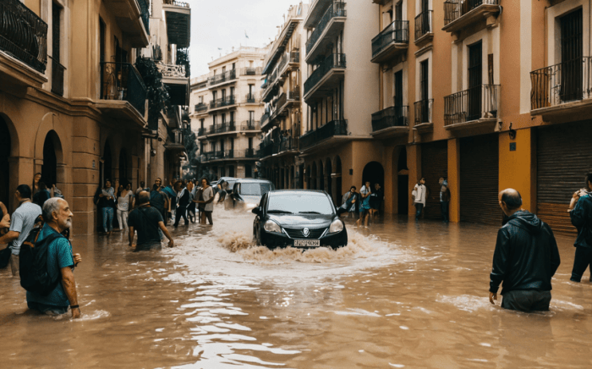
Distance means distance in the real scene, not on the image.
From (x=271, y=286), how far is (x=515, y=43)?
1475cm

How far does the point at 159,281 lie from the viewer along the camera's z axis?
9266 mm

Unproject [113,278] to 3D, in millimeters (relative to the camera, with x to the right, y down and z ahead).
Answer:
(-2982, 1529, 9633)

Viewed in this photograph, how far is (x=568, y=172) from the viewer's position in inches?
689

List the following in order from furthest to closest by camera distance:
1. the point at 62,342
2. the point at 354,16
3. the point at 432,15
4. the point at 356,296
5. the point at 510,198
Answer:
the point at 354,16
the point at 432,15
the point at 356,296
the point at 510,198
the point at 62,342

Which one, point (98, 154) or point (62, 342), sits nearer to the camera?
point (62, 342)

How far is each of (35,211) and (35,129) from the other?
6036 mm

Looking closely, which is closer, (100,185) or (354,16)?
(100,185)

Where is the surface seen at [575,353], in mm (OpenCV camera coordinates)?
(2466, 1489, 5195)

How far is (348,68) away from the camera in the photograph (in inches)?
1315

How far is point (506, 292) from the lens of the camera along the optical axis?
660 cm

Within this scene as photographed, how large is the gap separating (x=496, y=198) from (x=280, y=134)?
128 feet

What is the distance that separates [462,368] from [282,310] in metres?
2.69

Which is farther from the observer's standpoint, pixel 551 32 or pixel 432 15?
pixel 432 15

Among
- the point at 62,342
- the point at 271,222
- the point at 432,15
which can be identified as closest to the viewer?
the point at 62,342

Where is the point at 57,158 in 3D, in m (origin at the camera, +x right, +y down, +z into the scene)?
(-6.67, -0.72, 16.50)

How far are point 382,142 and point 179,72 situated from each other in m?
11.6

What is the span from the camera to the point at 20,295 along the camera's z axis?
26.7 ft

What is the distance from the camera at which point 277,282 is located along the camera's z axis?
9094mm

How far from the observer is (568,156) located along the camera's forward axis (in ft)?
57.5

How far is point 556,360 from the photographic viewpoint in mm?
4965

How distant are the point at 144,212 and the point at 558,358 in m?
7.84

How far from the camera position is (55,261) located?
586cm
